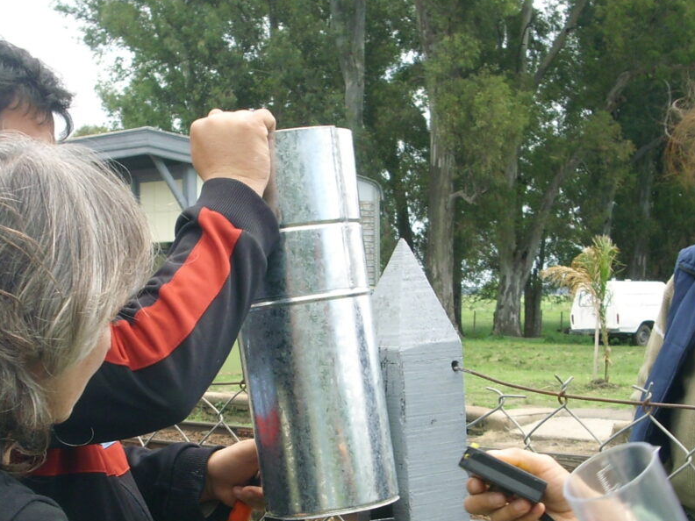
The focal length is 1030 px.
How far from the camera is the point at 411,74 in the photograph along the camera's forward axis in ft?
102

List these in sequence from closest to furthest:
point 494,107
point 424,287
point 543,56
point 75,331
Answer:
point 75,331 < point 424,287 < point 494,107 < point 543,56

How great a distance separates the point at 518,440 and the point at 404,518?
6576 mm

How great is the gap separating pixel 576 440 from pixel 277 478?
737 centimetres

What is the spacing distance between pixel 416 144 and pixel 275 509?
30.5m

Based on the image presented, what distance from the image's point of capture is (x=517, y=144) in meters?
26.6

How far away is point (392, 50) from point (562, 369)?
16709 mm

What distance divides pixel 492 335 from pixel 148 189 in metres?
14.0

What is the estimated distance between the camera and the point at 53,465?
1.55m

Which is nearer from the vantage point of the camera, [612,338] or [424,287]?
[424,287]

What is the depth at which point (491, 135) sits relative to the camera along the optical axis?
25.3m

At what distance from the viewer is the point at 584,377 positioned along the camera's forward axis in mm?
16394

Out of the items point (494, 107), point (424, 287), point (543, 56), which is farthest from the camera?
point (543, 56)

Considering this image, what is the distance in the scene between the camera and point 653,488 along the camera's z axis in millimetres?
1165

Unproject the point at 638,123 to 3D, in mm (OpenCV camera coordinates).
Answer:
(8880, -4156, 32157)

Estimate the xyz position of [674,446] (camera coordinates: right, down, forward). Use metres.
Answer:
(0.85, 0.48, 2.67)

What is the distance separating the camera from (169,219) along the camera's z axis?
1804cm

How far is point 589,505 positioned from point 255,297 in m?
0.56

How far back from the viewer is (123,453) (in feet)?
5.65

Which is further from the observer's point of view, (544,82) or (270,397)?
(544,82)

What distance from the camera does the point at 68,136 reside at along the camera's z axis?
2.03m

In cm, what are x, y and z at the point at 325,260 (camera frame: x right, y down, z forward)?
(-3, 0, 144)
